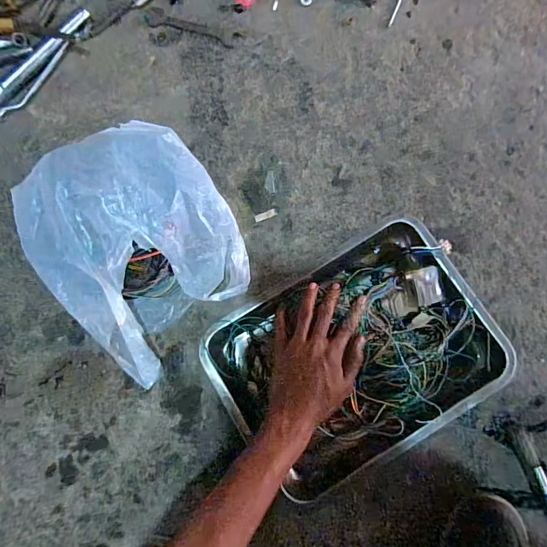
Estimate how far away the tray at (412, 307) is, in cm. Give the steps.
Edges: (239, 433), (476, 295)
Actual size across the view ≈ 37.0 cm
Apparent size = sqrt((476 - 239)^2 + (433 - 295)^2) = 274 px
Focal length ≈ 400 px
Depth = focal length * actual size / apparent size = 400 * 37.0 / 274 = 54.0 cm
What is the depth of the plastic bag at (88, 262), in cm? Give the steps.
Edges: (69, 143), (221, 301)
Actual size across the view ≈ 29.8 cm
Apparent size = sqrt((221 - 69)^2 + (301 - 143)^2) = 219 px
Depth = focal length * actual size / apparent size = 400 * 29.8 / 219 = 54.4 cm
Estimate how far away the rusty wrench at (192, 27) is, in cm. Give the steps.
Edges: (144, 10), (239, 37)
Actual size across the view ≈ 15.9 cm
Apparent size = sqrt((239 - 144)^2 + (37 - 10)^2) = 99 px
Depth = focal length * actual size / apparent size = 400 * 15.9 / 99 = 64.2 cm
